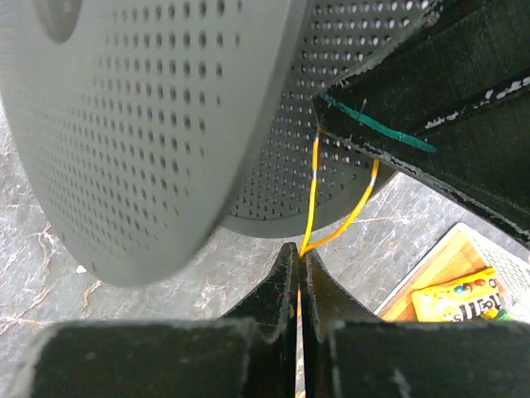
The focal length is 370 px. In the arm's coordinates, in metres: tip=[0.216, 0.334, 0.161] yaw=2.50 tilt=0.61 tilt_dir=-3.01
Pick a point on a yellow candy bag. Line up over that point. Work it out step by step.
Yellow candy bag: pixel (470, 298)
Spot straight below the gripper: (205, 150)
Gap right in the image: about 0.272 m
Gap up in the image: about -0.207 m
Image right, in the arm's axes = (cos(yaw), sin(yaw)) = (cos(2.50), sin(2.50)) = (-0.801, 0.598)
Image up, in the arm's axes = (-sin(yaw), cos(yaw)) = (-0.598, -0.801)
Move = gap right * image right + gap up * image up = 0.272 * (-0.801, 0.598) + (-0.207) * (-0.598, -0.801) = (-0.094, 0.328) m
Target = tip + move = (0.216, 0.334) + (-0.094, 0.328) = (0.122, 0.662) m
Distance to move = sqrt((-0.094)^2 + 0.328^2) = 0.341 m
Lined up before the move (within 0.02 m)? 0.341 >= 0.02, so no
